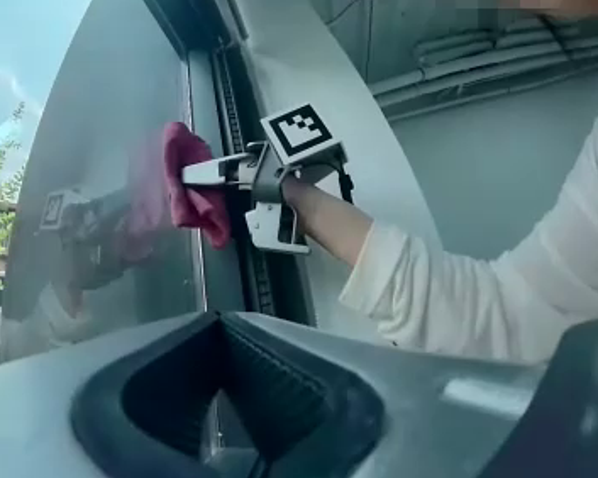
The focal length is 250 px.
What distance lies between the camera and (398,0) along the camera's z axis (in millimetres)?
1381

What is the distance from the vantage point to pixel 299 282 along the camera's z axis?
15.58 inches

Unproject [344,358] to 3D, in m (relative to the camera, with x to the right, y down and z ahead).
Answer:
(0.014, 0.035, 0.078)

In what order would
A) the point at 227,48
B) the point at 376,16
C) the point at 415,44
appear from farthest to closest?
the point at 415,44, the point at 376,16, the point at 227,48

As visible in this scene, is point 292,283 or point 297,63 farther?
point 297,63

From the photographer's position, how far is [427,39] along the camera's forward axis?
179.1 centimetres

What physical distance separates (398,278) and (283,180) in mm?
160

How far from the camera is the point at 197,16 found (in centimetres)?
37.4

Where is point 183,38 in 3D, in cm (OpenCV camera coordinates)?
(-23.4, -45.4, 42.2)

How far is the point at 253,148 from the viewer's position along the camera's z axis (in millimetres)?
259

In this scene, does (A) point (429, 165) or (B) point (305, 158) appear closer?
(B) point (305, 158)

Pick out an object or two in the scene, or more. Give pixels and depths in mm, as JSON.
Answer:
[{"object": "cloth", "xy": [178, 155], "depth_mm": 289}]

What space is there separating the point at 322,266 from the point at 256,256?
0.115 m

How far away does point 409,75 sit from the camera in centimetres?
170.0

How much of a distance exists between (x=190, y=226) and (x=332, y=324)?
25.6 cm

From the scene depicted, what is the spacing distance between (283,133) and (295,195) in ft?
0.221

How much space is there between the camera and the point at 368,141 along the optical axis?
17.91 inches

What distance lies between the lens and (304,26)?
1.746 ft
